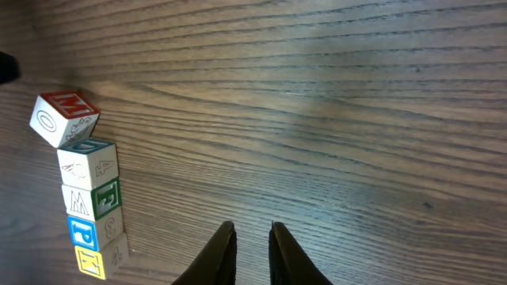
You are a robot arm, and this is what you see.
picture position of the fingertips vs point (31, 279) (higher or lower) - Higher.
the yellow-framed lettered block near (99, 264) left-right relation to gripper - Left.
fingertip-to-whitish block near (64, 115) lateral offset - 13.8 centimeters left.
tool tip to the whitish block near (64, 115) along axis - 10.6 centimeters.
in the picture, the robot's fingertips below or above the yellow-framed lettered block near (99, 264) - Above.
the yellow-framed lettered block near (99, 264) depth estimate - 22.4 centimeters.
